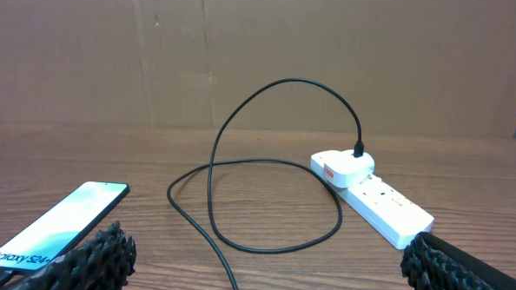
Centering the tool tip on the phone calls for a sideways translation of 26.5 cm left.
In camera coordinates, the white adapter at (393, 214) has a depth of 34.4 cm.
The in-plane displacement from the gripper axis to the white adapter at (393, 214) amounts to 14.3 cm right and 15.2 cm down.
